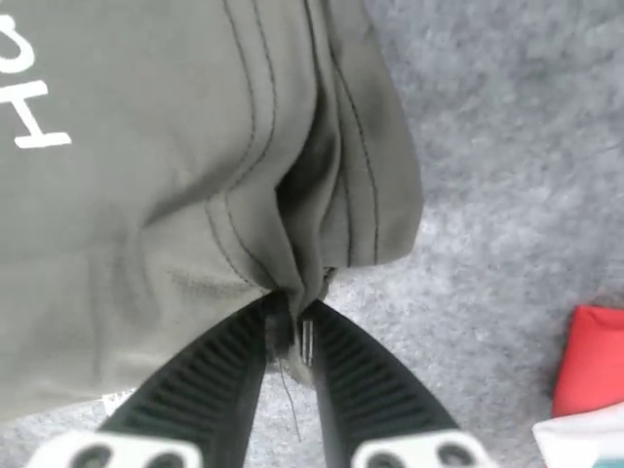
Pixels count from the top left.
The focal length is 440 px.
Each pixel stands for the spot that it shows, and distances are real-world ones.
Q1. distance from point (608, 402) to point (218, 439)? Roughly is fine.
A1. It comes to 15 centimeters.

Q2. distance from point (147, 133) to point (202, 54)? Roughly is fine.
A2. It comes to 3 centimeters.

Q3. distance from point (604, 17) to point (362, 132)? Roughly is fine.
A3. It comes to 7 centimeters.

Q4. depth of point (202, 54)
Roughly is fine.
A4. That's 12 centimeters.

Q5. What depth would a depth sensor at the camera report for point (608, 402)? Roughly is fine.
A5. Its depth is about 16 centimeters.

